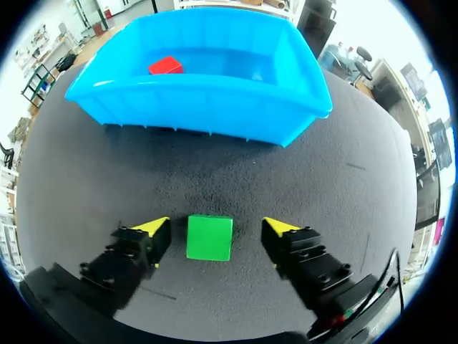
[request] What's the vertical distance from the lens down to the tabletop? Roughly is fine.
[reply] It's 5 inches up.
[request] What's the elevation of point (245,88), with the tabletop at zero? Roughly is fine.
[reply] It's 3 inches up.
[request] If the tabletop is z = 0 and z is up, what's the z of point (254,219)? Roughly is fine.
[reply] Its height is 0 inches.
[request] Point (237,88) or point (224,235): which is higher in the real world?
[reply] Point (237,88) is higher.
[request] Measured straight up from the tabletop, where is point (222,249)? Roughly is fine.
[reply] Its height is 1 inch.
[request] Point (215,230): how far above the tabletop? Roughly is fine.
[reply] It's 1 inch up.
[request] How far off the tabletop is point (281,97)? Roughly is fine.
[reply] Its height is 3 inches.
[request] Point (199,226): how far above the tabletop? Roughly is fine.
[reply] Its height is 1 inch.
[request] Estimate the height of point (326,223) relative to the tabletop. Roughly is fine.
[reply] Its height is 0 inches.
